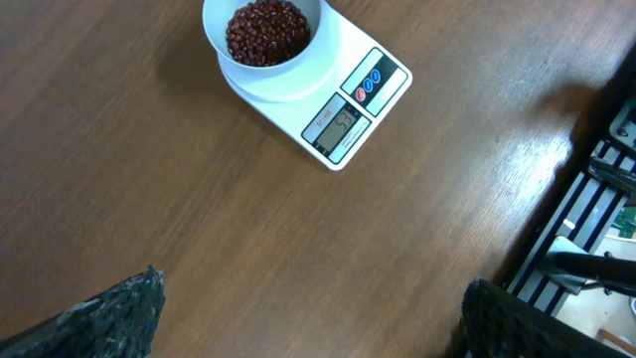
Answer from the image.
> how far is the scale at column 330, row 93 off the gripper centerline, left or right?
For the scale: 1.4 cm to the right.
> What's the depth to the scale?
37.8 cm from the camera.
